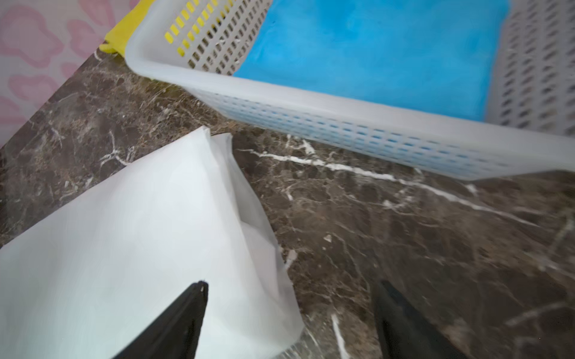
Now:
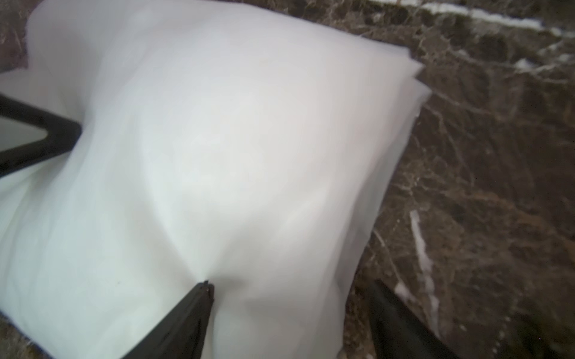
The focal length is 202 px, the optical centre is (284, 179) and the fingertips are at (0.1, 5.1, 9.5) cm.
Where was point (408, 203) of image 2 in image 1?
[329, 308]
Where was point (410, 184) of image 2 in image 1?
[329, 294]
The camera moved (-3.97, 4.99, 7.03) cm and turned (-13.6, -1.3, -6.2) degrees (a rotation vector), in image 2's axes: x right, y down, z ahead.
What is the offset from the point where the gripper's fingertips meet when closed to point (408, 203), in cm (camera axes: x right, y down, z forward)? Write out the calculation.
In image 1: (329, 308)
Lens distortion: small
Corrected for the turn = (329, 308) rotated by (13.6, 1.3, 6.2) degrees = (318, 253)
Shift in x = 318 - 408 = -90 px
Pixels from centre = 318 - 284 = 34 px
Depth = (focal length * move right - pixels from centre * move ahead) / shift = (202 * (-3.97) - 34 * 7.03) / (-90) = (-801.94 - 239.02) / (-90) = -1040.96 / (-90) = 11.6 cm
Right of the camera = (x - centre x) * depth / focal length = (408 - 284) * 11.6 / 202 = 7.1 cm
Down from the camera = (y - centre y) * depth / focal length = (203 - 179) * 11.6 / 202 = 1.4 cm
From the fingertips = (right, down, depth) - fingertips = (7.1, 1.4, 11.6) - (0.1, 5.1, 9.5) = (7.0, -3.7, 2.1) cm
Is that point where the fingertips would close? no
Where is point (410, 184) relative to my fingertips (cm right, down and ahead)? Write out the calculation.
In image 1: (329, 294)
Lens distortion: small
Corrected for the turn = (329, 294) rotated by (13.6, 1.3, 6.2) degrees = (320, 241)
Shift in x = 320 - 410 = -90 px
Pixels from centre = 320 - 284 = 36 px
Depth = (focal length * move right - pixels from centre * move ahead) / shift = (202 * (-3.97) - 36 * 7.03) / (-90) = (-801.94 - 253.08) / (-90) = -1055.02 / (-90) = 11.7 cm
Right of the camera = (x - centre x) * depth / focal length = (410 - 284) * 11.7 / 202 = 7.3 cm
Down from the camera = (y - centre y) * depth / focal length = (184 - 179) * 11.7 / 202 = 0.3 cm
From the fingertips = (right, down, depth) - fingertips = (7.3, 0.3, 11.7) - (0.1, 5.1, 9.5) = (7.2, -4.8, 2.2) cm
Is that point where the fingertips would close? no
